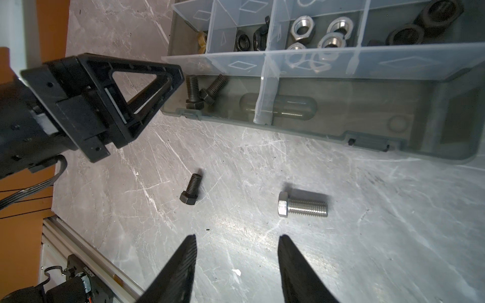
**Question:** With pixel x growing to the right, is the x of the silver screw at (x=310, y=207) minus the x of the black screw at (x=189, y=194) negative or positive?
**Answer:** Positive.

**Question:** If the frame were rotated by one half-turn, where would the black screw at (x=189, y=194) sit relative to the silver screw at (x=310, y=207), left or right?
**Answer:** Right.

